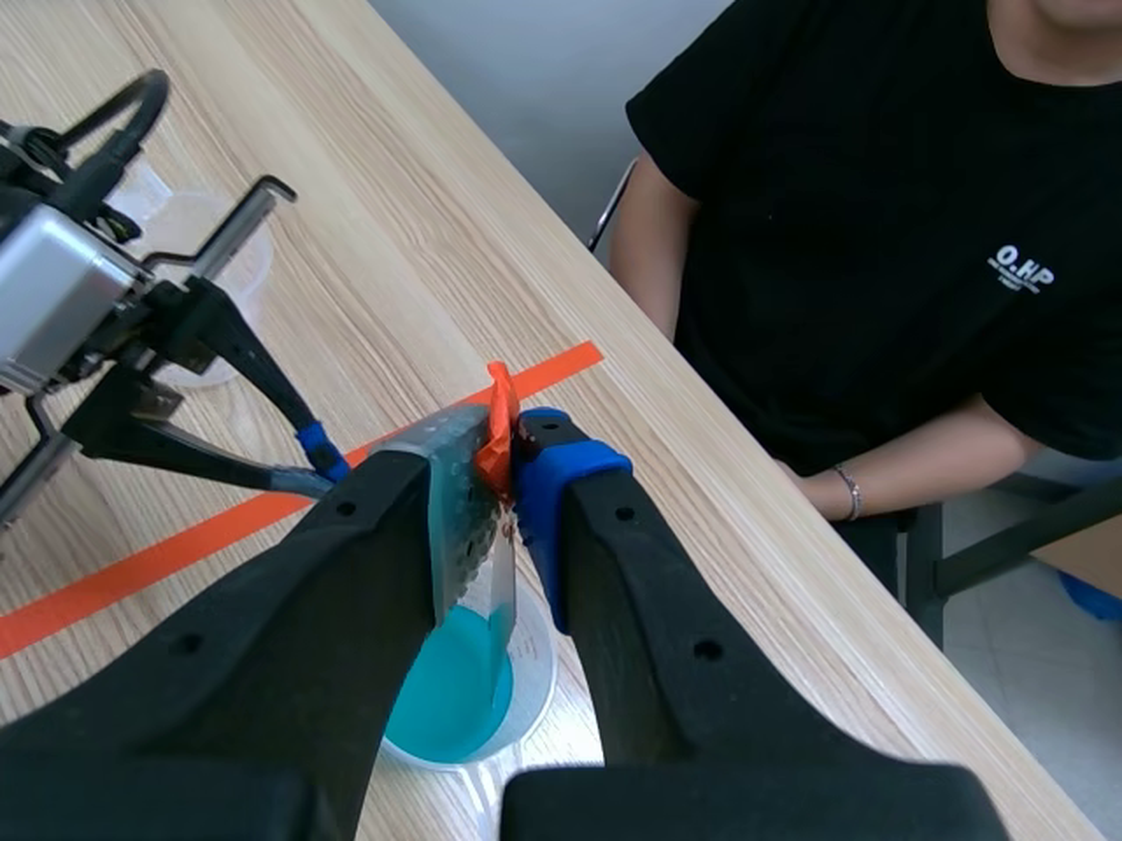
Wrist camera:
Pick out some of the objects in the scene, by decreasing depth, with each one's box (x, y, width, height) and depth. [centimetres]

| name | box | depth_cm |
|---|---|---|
| black chair | [587, 159, 535, 489] | 133.4 |
| clear cup | [109, 161, 163, 228] | 39.7 |
| clear cup | [380, 561, 177, 276] | 33.8 |
| orange tape strip | [0, 342, 603, 317] | 33.4 |

